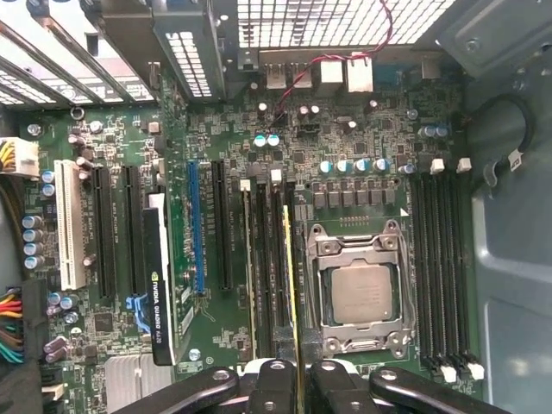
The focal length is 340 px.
Q: dist point column 117, row 151 to point column 497, row 325 (millimeters)? Format: JSON
A: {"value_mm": 294}
Q: Is point column 91, row 387 nearer than 400 millimeters to the camera or not? Format: JSON
A: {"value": true}
Q: What's the distance from my viewpoint to point column 315, row 227 (millimeters)? Format: JSON
A: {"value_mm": 247}
Q: Please tell me the depth of point column 325, row 166 as seen from the camera. Use millimeters. Format: JSON
A: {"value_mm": 242}
Q: In this picture, how far from the camera is point column 489, row 121 (millimeters)? Format: JSON
A: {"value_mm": 233}
Q: How far does point column 497, row 325 lie from the point of view of this shot (millimeters)? Format: JSON
A: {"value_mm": 239}
